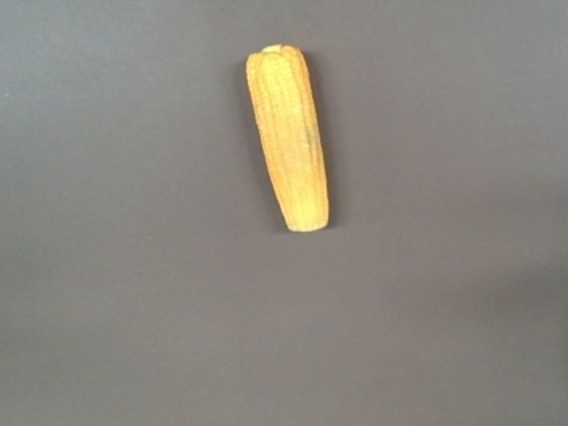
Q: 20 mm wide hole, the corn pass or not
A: No
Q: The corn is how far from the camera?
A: 492 mm
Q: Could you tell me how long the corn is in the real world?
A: 153 mm
